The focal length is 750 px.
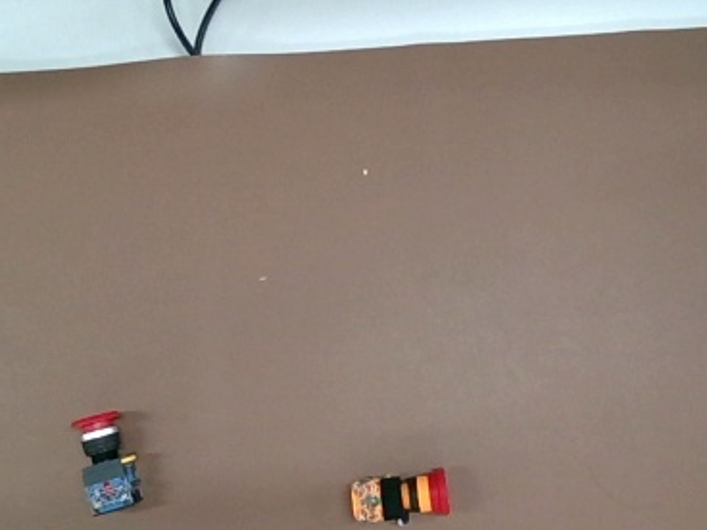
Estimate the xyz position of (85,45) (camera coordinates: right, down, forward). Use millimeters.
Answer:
(-238, -195, 693)

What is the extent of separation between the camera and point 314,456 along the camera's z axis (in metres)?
0.611

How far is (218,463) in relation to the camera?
61.4cm

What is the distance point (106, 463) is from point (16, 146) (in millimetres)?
292

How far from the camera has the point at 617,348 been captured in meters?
0.615

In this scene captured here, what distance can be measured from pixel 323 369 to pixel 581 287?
0.757 ft

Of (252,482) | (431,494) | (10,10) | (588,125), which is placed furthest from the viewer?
(10,10)

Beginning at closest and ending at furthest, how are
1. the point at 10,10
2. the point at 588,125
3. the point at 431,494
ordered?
the point at 431,494 < the point at 588,125 < the point at 10,10

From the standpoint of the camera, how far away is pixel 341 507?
601 millimetres

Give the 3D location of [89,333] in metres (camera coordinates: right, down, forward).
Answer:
(-0.222, 0.059, 0.641)

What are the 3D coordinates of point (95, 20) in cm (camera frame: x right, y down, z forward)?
(-23.0, -21.8, 69.6)

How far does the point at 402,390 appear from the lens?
0.618m

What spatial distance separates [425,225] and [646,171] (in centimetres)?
20.1

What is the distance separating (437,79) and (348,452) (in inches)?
13.18

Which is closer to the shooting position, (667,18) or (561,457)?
(561,457)

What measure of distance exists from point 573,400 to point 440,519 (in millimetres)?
149

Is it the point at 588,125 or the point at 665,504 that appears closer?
the point at 665,504

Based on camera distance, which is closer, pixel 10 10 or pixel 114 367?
pixel 114 367

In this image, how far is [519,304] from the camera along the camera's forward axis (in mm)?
627

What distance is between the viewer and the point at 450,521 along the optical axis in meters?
0.594

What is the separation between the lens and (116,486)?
1.924ft

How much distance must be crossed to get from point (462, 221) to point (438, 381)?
139 mm

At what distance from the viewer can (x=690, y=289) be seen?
62.2 cm
